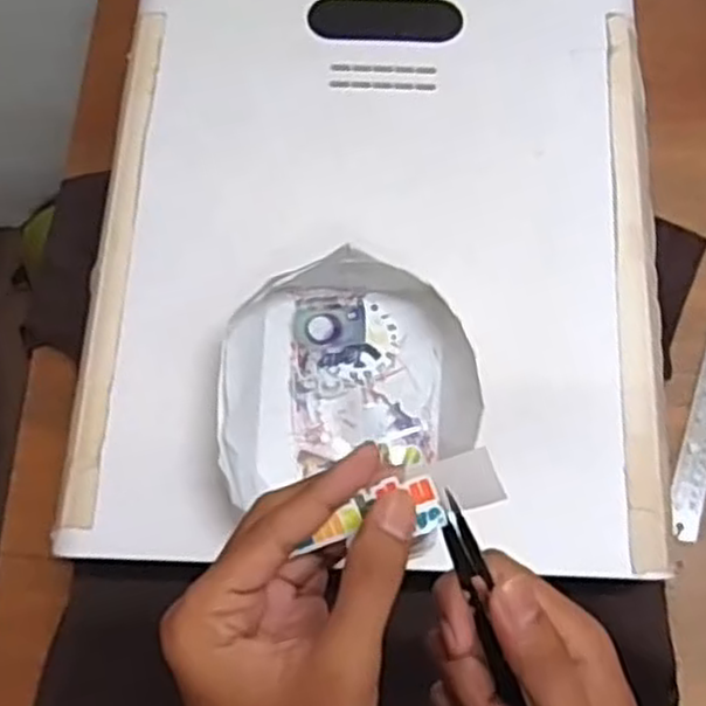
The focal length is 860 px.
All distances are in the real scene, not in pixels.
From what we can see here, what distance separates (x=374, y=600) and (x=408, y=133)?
0.43 m

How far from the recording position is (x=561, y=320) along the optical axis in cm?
60.7

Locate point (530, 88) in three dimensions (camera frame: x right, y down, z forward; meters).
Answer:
(0.137, -0.204, 0.653)

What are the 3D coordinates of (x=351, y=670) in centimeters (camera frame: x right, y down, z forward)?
(0.0, 10.7, 29.8)

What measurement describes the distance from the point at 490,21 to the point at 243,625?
52.9 cm

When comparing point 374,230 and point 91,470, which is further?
point 374,230

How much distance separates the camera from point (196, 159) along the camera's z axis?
0.65m

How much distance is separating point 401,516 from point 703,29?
75.6cm

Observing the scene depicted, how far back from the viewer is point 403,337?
1.935 feet

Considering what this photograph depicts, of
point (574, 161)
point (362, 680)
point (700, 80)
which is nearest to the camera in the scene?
point (362, 680)

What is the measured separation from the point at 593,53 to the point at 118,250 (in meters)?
0.39

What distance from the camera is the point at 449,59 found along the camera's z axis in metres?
0.66

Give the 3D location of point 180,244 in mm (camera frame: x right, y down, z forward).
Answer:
(-126, -80, 634)

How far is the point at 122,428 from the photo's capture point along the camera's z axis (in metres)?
0.59

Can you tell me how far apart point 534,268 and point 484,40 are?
19.3 cm

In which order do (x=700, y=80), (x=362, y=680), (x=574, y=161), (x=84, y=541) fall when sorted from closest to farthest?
(x=362, y=680) → (x=84, y=541) → (x=574, y=161) → (x=700, y=80)

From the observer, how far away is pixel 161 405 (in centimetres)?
60.7

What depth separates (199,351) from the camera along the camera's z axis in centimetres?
62.3

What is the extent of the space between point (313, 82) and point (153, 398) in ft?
0.89

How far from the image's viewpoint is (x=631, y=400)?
582 mm

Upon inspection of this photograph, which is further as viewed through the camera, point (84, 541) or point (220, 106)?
point (220, 106)

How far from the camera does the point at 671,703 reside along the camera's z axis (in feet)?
2.12

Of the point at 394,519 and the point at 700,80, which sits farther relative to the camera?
the point at 700,80
